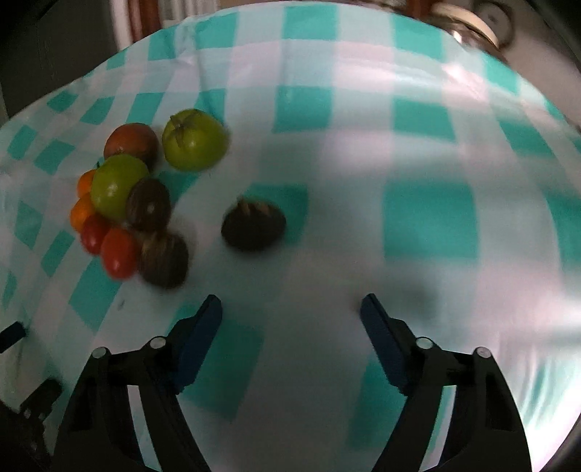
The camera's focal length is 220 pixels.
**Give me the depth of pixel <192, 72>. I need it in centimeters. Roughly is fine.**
20 cm.

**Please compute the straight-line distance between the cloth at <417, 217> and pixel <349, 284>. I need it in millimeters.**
55 mm.

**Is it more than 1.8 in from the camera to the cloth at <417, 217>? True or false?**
True.

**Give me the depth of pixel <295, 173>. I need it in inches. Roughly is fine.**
7 in.

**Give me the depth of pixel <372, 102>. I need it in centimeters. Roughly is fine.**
17 cm.

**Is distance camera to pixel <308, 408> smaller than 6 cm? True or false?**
False.

